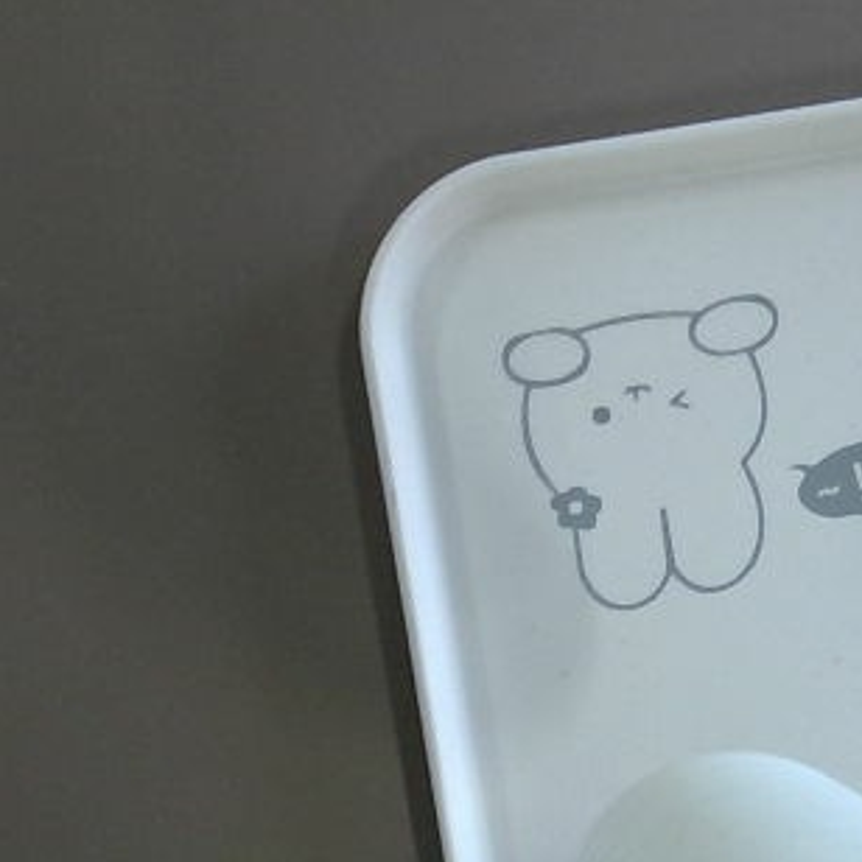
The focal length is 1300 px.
gripper aperture needed for the bunny drawing? Answer in mm. approximately 50 mm
How far is the bunny drawing from where the picture was taken? Answer in mm. approximately 283 mm
